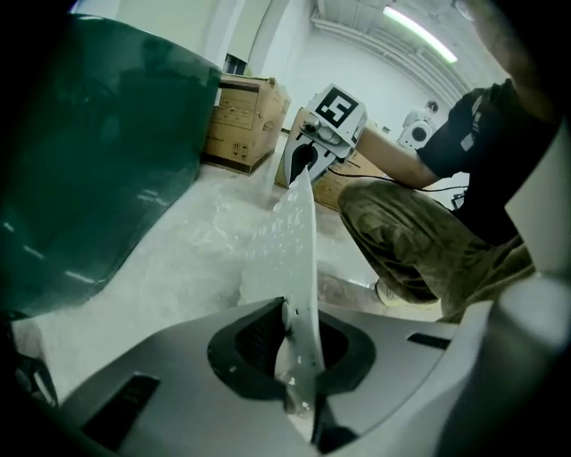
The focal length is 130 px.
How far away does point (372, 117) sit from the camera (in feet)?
7.132

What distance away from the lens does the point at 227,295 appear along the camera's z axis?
1.090 feet

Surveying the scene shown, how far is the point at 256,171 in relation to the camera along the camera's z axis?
89.2 centimetres

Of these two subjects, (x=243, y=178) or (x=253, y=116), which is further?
(x=243, y=178)

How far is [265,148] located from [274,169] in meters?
0.172

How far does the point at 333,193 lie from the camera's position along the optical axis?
31.18 inches

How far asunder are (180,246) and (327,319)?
0.477 metres

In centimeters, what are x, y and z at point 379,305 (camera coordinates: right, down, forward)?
(40.2, 33.4, 46.4)

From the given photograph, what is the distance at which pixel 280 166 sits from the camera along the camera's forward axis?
75.3 cm

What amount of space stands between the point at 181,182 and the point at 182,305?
47.5cm

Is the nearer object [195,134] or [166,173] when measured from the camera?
[166,173]

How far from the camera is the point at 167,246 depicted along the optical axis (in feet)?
1.157

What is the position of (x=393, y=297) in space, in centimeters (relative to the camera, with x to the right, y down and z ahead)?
(48.4, 31.3, 47.1)

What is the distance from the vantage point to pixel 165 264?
1.036 feet

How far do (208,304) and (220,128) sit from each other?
33.29 inches

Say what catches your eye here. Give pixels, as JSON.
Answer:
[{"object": "mat", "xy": [291, 234]}]

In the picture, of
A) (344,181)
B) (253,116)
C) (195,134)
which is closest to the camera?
(195,134)

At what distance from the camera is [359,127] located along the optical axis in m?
0.169
